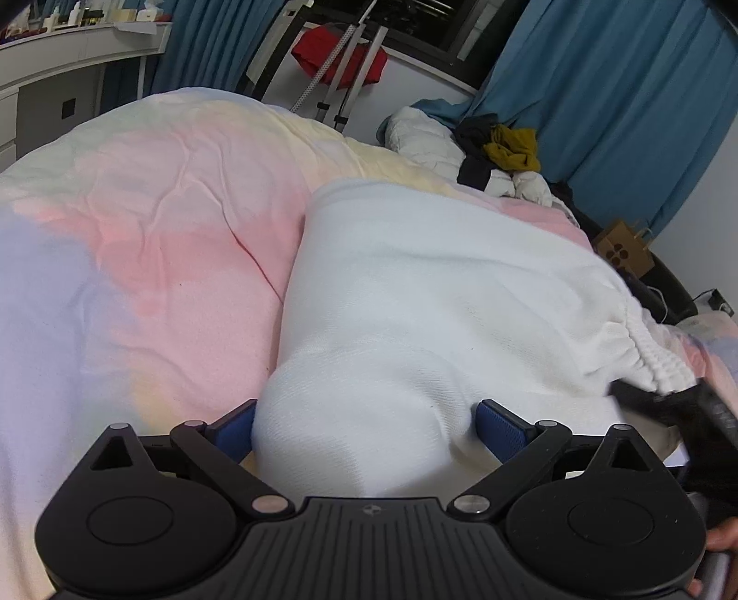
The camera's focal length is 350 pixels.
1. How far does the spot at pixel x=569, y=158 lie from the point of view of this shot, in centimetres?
142.7 centimetres
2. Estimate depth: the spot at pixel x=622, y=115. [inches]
46.4 inches
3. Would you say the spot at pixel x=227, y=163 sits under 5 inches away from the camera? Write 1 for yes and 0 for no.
0
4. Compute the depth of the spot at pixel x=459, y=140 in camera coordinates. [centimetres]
116.4 centimetres
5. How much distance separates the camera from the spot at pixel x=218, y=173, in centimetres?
30.0 centimetres
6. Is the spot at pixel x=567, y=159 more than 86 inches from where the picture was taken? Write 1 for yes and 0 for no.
0
